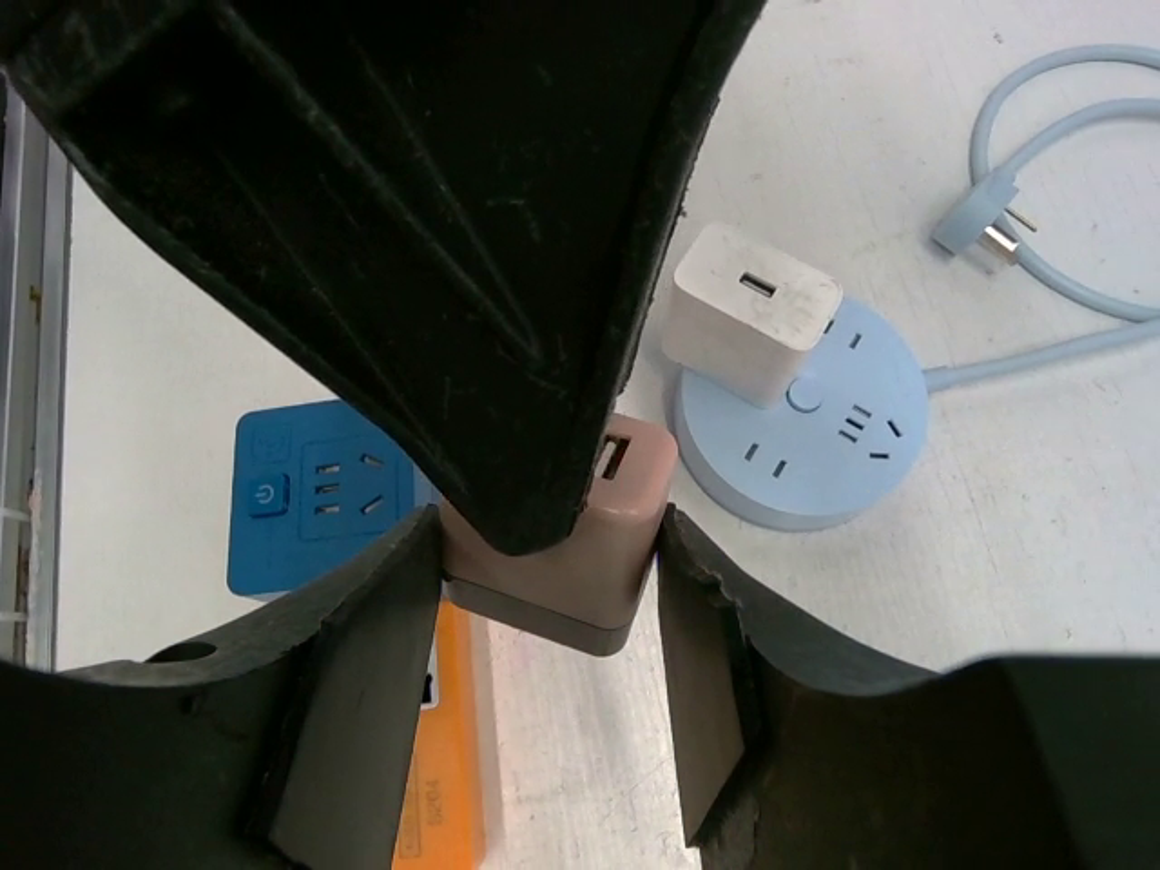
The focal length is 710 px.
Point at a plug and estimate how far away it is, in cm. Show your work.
Location: (751, 309)
Endpoints: (675, 280), (808, 349)
Size in pixels = √((808 - 675)² + (349 - 280)²) = 150 px
Real size ≈ 5.0 cm
Distance from the camera = focal length · real size / size in pixels = 710 · 5.0 / 150 = 23.7 cm
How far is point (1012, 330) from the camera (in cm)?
32.6
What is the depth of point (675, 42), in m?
0.066
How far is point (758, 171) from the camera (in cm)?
35.7
